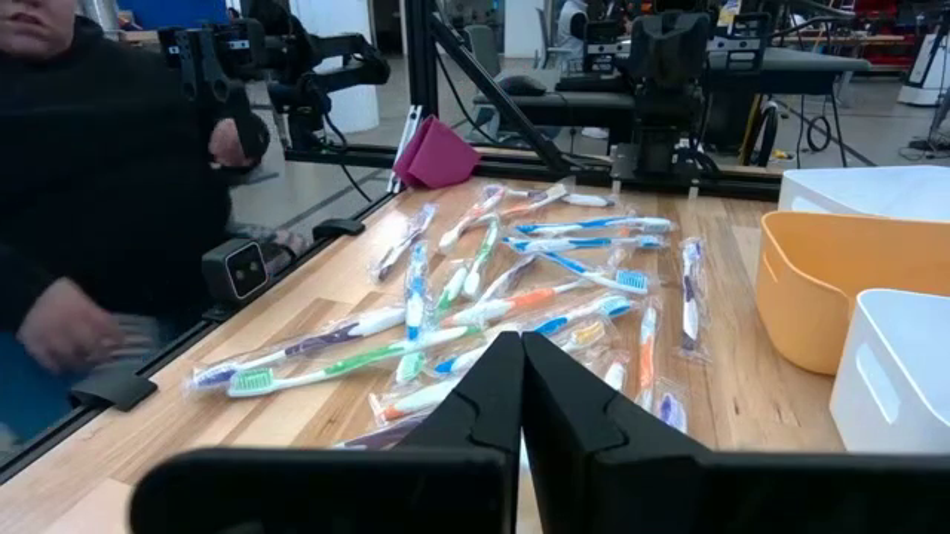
- Align with the toothbrush @ (380, 319): left or right? Reply in plain English.
- That's left.
- How far from the camera would you say the toothbrush @ (380, 319) is? Answer in cm. Reply in plain English.
- It's about 41 cm away.
